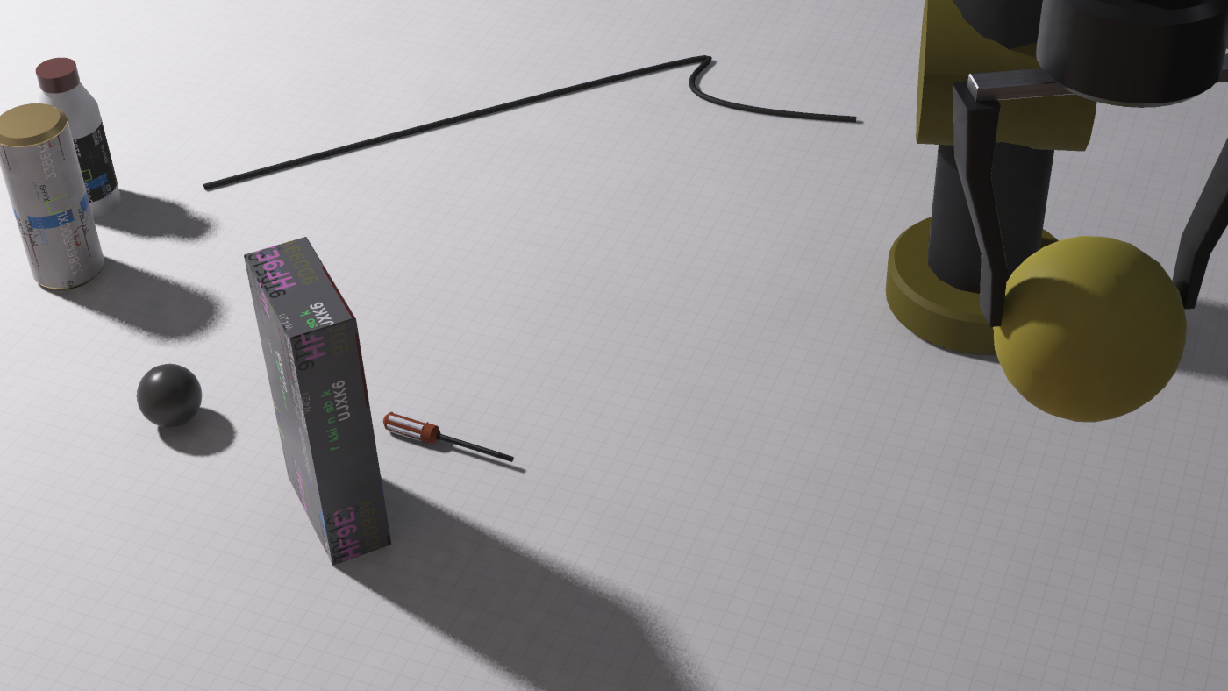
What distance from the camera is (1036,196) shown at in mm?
1220

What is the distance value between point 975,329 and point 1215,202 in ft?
1.791

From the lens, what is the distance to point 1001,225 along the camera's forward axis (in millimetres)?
1225

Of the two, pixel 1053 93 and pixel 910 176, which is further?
pixel 910 176

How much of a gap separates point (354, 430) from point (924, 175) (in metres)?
0.566

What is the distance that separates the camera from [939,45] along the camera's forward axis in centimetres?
114.8

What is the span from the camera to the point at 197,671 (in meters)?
1.070

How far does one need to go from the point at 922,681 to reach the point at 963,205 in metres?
0.342

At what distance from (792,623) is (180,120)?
0.737 metres

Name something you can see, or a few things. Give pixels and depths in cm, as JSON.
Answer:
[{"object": "can", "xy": [49, 196], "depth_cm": 129.9}, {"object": "box", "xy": [319, 397], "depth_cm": 104.7}]

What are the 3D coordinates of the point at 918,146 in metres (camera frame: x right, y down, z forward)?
(0.244, -0.159, 1.465)

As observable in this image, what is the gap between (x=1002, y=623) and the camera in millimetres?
1079

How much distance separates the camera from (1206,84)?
2.113 feet

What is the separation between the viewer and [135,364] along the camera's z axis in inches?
50.66

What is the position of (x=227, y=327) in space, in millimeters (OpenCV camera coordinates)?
(-278, -13, 1315)

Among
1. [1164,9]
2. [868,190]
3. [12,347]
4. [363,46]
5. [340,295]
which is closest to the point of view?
[1164,9]

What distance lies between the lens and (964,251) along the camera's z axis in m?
1.244

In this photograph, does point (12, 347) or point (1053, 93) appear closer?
point (1053, 93)
